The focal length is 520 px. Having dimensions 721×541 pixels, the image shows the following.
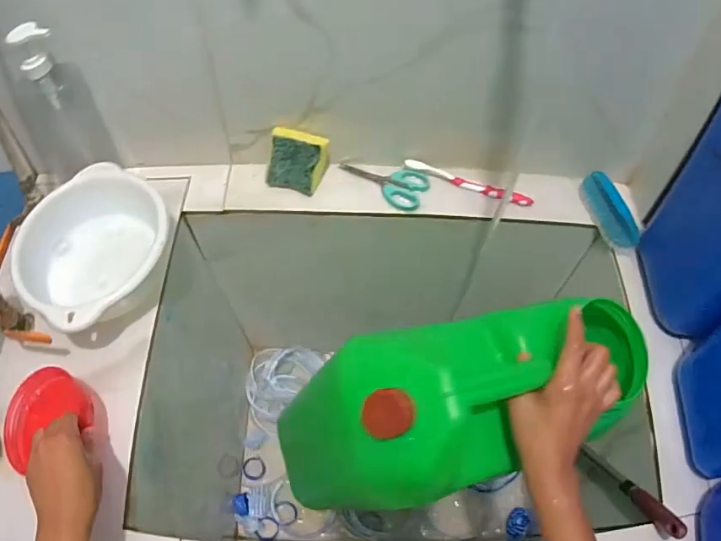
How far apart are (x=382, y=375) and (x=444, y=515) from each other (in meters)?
0.56

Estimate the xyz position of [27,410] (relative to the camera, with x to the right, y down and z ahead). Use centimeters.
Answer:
(-37.7, 15.8, 48.8)

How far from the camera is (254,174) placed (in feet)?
2.28

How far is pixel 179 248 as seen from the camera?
2.143ft

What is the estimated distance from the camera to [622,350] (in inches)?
20.69

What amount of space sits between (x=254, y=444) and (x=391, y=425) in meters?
0.59

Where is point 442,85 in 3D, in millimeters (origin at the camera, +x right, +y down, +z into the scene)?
(105, -234, 625)

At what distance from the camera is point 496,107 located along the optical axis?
2.180 ft

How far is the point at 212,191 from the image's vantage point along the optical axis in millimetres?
681

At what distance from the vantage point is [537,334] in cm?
50.9

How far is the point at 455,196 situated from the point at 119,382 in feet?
1.58

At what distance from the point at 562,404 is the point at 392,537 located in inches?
20.72

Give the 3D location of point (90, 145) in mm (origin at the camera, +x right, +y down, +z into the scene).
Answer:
(-374, -178, 641)

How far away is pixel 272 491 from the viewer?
32.63 inches

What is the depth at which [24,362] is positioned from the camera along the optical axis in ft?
1.74

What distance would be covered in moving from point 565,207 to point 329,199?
338 millimetres

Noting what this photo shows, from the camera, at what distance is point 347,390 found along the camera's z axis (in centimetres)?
44.3

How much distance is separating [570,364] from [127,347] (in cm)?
47.1
